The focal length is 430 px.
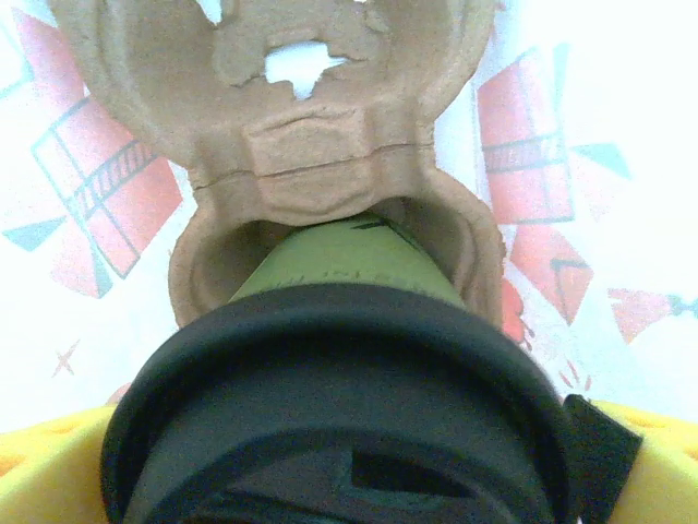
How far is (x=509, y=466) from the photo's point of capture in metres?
0.06

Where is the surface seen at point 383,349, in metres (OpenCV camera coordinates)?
(0.006, 0.014, 0.069)

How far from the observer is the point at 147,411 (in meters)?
0.07

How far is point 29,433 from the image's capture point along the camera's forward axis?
7.6 centimetres

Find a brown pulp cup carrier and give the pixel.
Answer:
(316,164)

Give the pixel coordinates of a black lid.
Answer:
[327, 382]

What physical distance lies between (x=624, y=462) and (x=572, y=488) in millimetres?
11

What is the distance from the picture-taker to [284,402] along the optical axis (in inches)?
2.38

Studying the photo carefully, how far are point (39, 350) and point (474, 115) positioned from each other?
21.8 centimetres

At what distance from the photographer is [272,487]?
64 mm

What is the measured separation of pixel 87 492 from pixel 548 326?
0.18 m

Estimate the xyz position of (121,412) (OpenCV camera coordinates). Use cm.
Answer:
(-3.9, 2.6, 7.4)

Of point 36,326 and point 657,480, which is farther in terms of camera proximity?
point 36,326

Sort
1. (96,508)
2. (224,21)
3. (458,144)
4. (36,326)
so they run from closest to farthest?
1. (96,508)
2. (224,21)
3. (458,144)
4. (36,326)

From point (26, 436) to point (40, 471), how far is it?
14 mm

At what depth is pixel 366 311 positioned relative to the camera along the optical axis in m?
0.07

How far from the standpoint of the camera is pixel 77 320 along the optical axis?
0.19 meters

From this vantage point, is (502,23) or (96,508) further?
(502,23)

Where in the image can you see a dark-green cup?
[333, 268]

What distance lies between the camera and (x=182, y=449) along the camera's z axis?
0.06 meters
